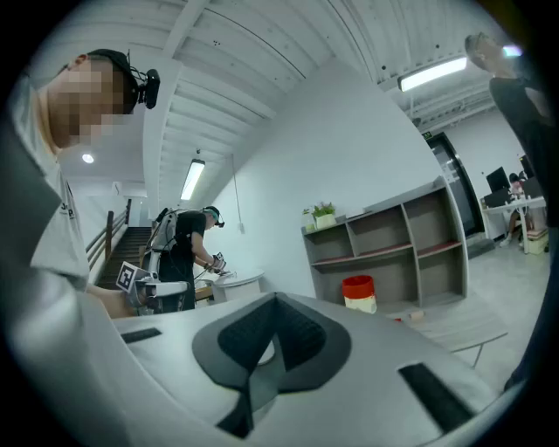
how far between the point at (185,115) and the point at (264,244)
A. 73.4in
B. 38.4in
A
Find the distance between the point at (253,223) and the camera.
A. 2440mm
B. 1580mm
B
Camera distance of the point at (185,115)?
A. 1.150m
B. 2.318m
A
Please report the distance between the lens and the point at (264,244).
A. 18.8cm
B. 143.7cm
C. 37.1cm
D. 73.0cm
B
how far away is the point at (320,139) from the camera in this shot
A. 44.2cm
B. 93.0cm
B
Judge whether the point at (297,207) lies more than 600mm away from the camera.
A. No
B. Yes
B
